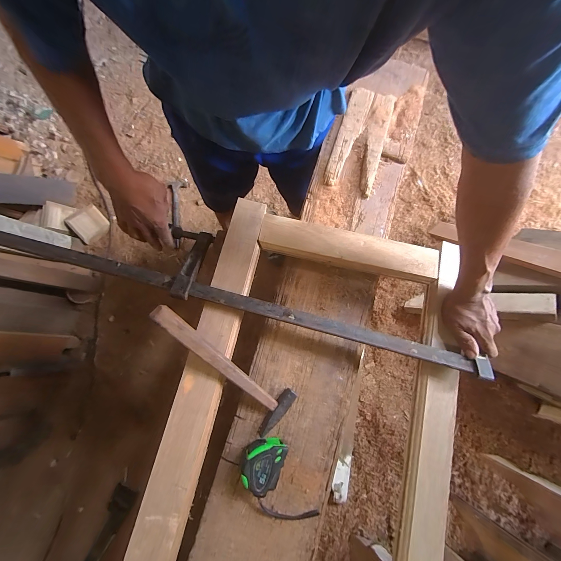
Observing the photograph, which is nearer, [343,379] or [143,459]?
[343,379]

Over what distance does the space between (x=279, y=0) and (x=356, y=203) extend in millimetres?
407

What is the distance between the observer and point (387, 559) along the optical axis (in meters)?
0.739

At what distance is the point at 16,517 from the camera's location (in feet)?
3.216

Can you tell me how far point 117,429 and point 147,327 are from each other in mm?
411

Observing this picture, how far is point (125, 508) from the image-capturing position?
0.975 metres

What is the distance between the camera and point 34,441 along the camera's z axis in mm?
984

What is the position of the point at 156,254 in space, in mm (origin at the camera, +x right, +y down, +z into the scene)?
(-571, -121, 1211)

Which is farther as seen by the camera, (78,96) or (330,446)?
(330,446)

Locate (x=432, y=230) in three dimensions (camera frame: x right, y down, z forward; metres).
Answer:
(0.713, -0.234, 1.228)

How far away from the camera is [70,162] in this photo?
129.7 cm

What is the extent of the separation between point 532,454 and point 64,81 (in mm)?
1325

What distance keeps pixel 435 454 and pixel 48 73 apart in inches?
31.92

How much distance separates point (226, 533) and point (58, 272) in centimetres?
112.1

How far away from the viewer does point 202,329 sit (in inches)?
18.20

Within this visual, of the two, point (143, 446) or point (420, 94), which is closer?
point (420, 94)

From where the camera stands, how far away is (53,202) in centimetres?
116.9

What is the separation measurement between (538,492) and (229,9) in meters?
1.207

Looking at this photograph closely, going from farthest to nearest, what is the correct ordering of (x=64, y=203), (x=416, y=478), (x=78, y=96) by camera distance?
(x=64, y=203), (x=416, y=478), (x=78, y=96)

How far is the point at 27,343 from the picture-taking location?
0.933 metres

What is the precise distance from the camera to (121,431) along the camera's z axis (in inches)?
41.33

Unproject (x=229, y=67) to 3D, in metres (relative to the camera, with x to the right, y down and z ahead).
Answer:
(-0.056, -0.235, 0.289)

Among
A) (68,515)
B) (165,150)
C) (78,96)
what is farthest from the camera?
(165,150)
